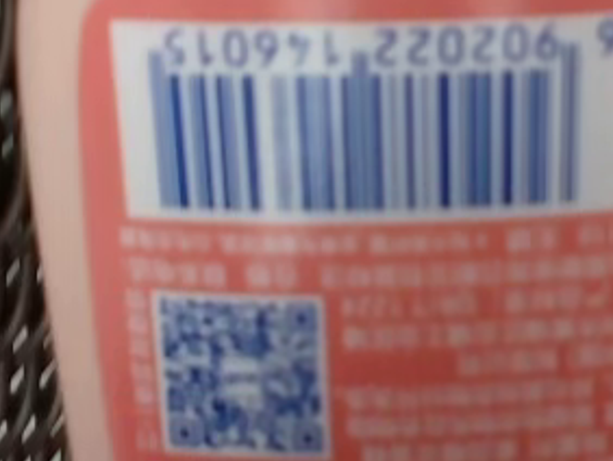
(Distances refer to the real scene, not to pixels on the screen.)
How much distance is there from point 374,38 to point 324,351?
0.062 feet

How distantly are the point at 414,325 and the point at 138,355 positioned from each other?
0.057 feet

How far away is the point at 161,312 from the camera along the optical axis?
8.1 centimetres

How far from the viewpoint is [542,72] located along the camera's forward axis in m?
0.074

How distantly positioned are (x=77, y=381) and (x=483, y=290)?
2.7 cm

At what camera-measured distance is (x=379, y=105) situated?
7.5 centimetres

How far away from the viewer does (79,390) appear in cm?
8.6

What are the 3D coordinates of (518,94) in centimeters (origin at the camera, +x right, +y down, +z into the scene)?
(1.2, -0.8, 7.5)

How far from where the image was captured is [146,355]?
8.2 centimetres

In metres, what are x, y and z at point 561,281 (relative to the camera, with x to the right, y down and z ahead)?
(0.015, 0.003, 0.078)

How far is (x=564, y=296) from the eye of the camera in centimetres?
7.9

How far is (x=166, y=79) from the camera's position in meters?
0.077

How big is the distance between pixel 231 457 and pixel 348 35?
0.027m

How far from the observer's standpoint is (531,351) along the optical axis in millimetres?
79

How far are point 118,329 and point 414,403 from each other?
1.9 cm

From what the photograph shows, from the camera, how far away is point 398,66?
7.4 cm

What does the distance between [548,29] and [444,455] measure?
0.027m

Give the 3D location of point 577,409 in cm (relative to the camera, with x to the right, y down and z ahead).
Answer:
(1.7, 1.1, 8.1)
